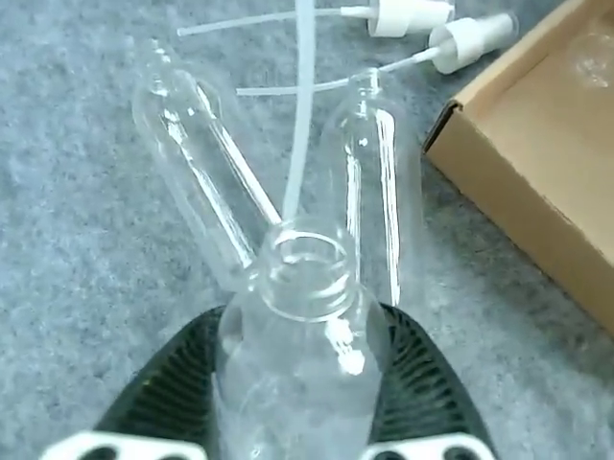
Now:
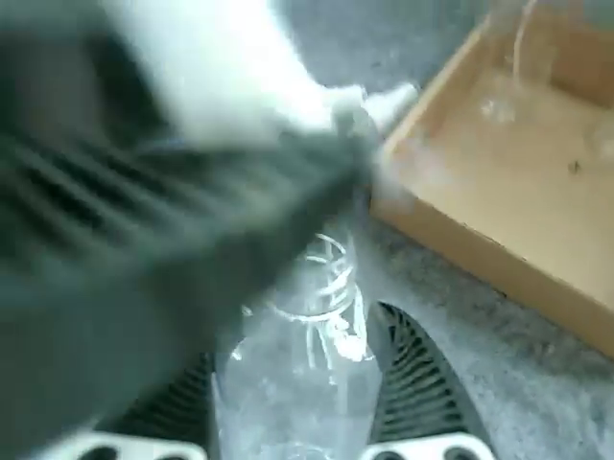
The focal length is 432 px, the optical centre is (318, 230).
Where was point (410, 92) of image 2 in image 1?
[505, 23]
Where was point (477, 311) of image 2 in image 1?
[517, 289]
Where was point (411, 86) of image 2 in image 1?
[506, 16]
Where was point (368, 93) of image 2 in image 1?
[456, 12]
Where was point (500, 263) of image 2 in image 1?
[566, 245]
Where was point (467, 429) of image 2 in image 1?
on the gripper
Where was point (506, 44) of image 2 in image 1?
out of view
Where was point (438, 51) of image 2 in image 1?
out of view
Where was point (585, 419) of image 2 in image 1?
[601, 423]
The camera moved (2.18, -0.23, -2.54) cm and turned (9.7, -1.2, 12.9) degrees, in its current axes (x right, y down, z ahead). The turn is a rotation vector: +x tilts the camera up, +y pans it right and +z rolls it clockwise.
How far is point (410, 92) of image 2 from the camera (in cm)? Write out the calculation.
In image 1: (505, 23)
Lens distortion: small
With the camera's turn undone = (505, 23) rotated by (-9.7, 1.2, -12.9) degrees = (462, 71)
Parallax in x = 462 - 410 = 52 px
Pixels from centre = 462 - 318 = 144 px
Depth = (focal length * move right - pixels from centre * move ahead) / parallax = (432 * 2.18 - 144 * (-2.54)) / 52 = (941.76 - (-365.76)) / 52 = 1307.52 / 52 = 25.1 cm
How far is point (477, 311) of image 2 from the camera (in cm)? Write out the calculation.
In image 1: (517, 289)
Lens distortion: small
With the camera's turn undone = (517, 289) rotated by (-9.7, 1.2, -12.9) degrees = (551, 317)
Parallax in x = 551 - 477 = 74 px
Pixels from centre = 551 - 318 = 233 px
Depth = (focal length * move right - pixels from centre * move ahead) / parallax = (432 * 2.18 - 233 * (-2.54)) / 74 = (941.76 - (-591.82)) / 74 = 1533.58 / 74 = 20.7 cm
